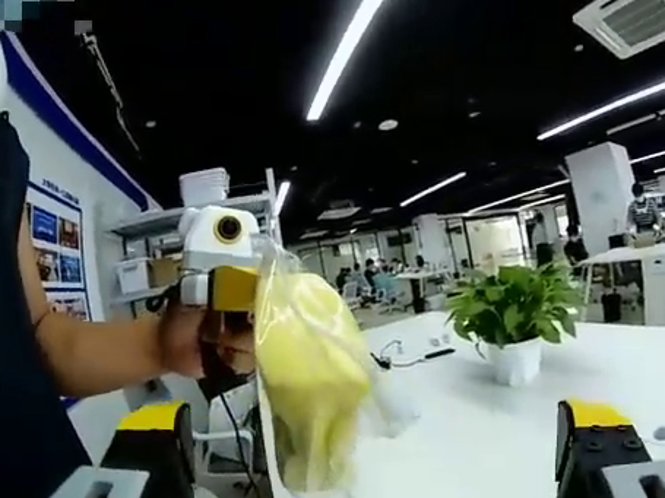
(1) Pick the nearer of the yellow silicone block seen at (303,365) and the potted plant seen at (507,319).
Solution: yellow silicone block
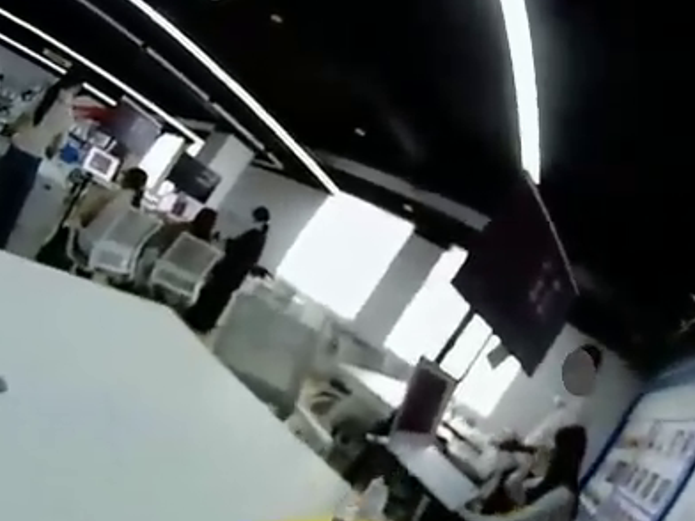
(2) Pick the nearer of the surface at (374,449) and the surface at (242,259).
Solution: surface at (374,449)
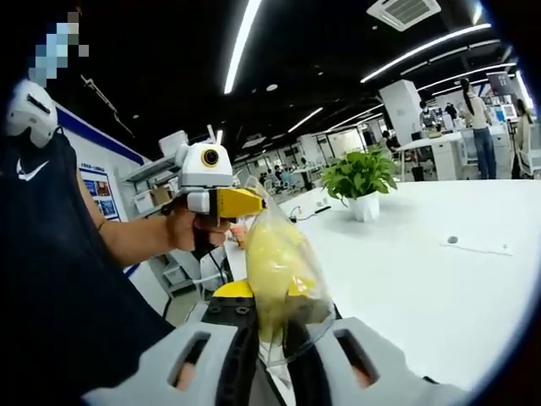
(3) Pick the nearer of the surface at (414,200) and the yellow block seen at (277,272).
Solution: yellow block seen at (277,272)
